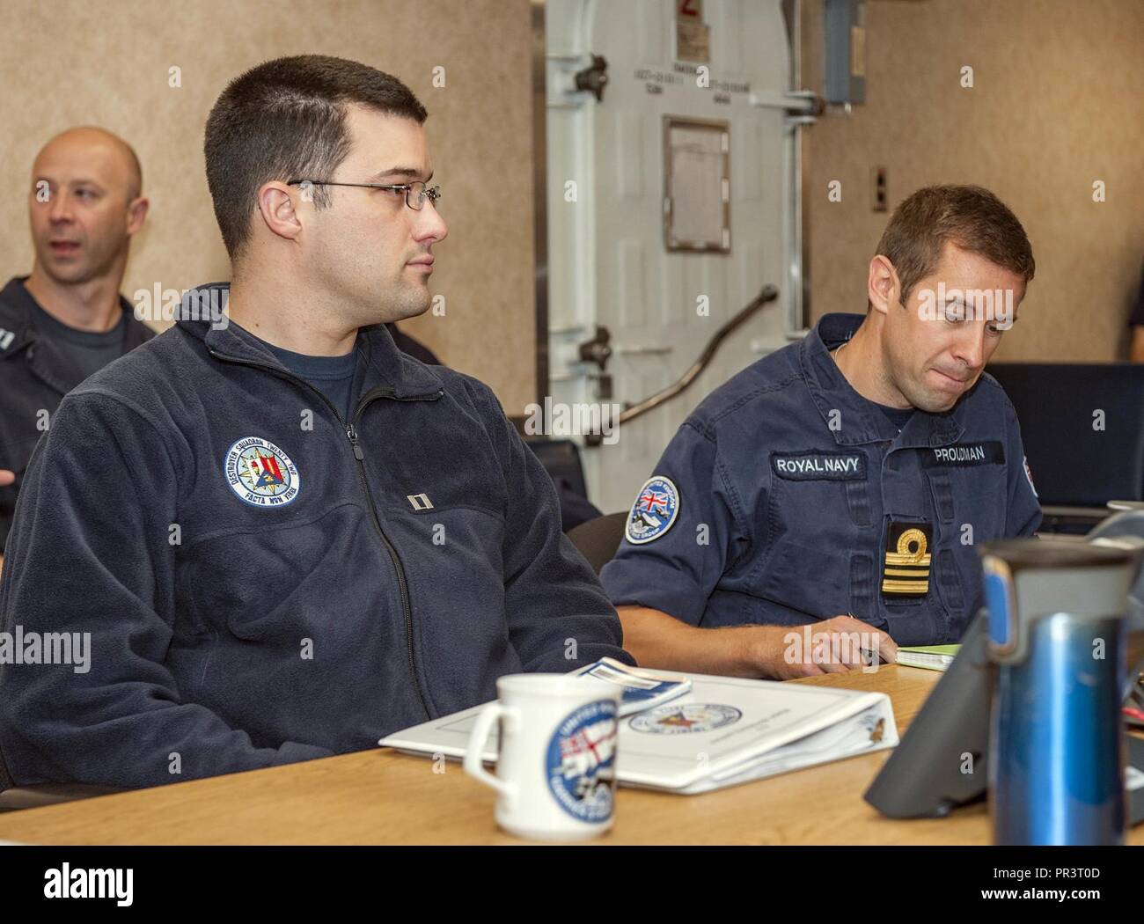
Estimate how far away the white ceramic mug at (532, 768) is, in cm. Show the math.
Endpoints: (543, 674), (543, 843)
Physical size ≈ 10.3 cm
Apparent size = 843 - 674 = 169 px
Focal length ≈ 1460 px
Distance from the camera = focal length × physical size / apparent size = 1460 × 10.3 / 169 = 89.0 cm
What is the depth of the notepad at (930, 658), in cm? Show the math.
Endpoints: (895, 661), (953, 658)
Physical size ≈ 6.4 cm
Apparent size = √((953 - 895)² + (661 - 658)²) = 58 px
Distance from the camera = focal length × physical size / apparent size = 1460 × 6.4 / 58 = 161.1 cm
